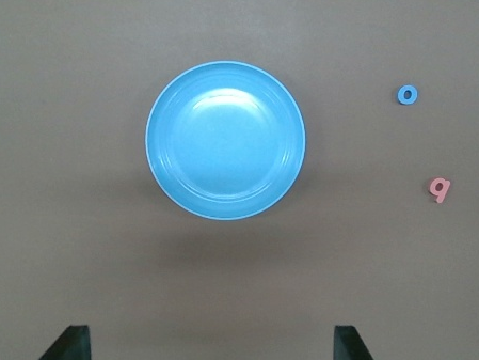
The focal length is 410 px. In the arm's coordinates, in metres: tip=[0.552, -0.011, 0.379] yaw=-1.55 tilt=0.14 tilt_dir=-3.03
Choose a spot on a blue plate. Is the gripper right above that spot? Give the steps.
Blue plate: pixel (226, 141)
Spot straight below the gripper: (227, 160)
Error right in the image ≈ -0.001 m
Error up in the image ≈ 0.024 m
Image right, in the arm's axes = (cos(yaw), sin(yaw)) = (cos(-1.55), sin(-1.55)) = (0.021, -1.000)
Image up, in the arm's axes = (-sin(yaw), cos(yaw)) = (1.000, 0.021)
Move = error right × image right + error up × image up = -0.001 × (0.021, -1.000) + 0.024 × (1.000, 0.021) = (0.024, 0.002) m
New position = tip + move = (0.552, -0.011) + (0.024, 0.002) = (0.576, -0.009) m
Distance to move = √(0.024² + 0.002²) = 0.024 m
Lined up (within 0.02 m)? 0.024 ≥ 0.02, so no
